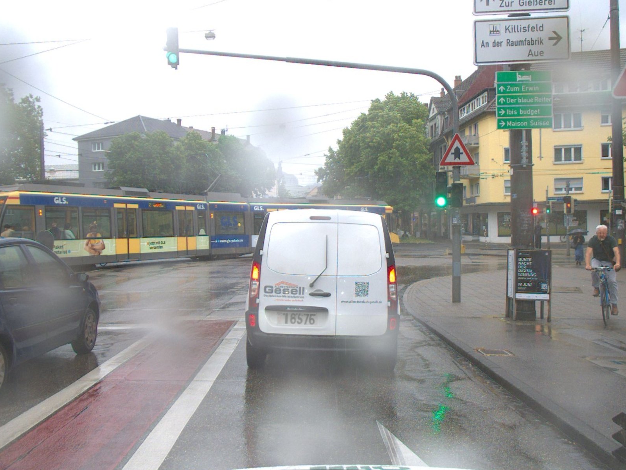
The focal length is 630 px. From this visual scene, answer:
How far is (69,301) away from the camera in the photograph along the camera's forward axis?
24.2 ft

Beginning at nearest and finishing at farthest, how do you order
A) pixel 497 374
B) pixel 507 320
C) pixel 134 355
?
1. pixel 497 374
2. pixel 134 355
3. pixel 507 320

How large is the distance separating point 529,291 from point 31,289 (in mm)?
8734

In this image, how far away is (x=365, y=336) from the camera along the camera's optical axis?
6804 millimetres

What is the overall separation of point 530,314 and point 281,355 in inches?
255

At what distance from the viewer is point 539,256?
37.7ft

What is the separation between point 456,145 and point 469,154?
358 millimetres

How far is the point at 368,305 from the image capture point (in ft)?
22.4

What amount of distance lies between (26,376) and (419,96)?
8.58m

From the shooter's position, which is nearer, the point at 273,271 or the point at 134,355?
the point at 273,271

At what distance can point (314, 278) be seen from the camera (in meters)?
6.82

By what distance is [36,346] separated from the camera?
6.28 metres

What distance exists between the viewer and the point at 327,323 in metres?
6.76

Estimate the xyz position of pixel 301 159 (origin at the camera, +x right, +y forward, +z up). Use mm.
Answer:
(-124, 6790, 771)

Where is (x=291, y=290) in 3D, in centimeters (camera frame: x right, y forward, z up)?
(-23, 690, -58)

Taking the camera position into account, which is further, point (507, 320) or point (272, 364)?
point (507, 320)

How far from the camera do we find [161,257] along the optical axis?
30042mm

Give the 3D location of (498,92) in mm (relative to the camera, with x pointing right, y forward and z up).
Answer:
(3344, 11284, 2442)

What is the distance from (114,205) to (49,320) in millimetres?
21681

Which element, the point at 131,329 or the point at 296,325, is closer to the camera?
the point at 296,325

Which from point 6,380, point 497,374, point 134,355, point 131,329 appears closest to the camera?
point 6,380

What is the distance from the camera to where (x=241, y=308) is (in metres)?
6.87

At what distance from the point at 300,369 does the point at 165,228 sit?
24680 mm
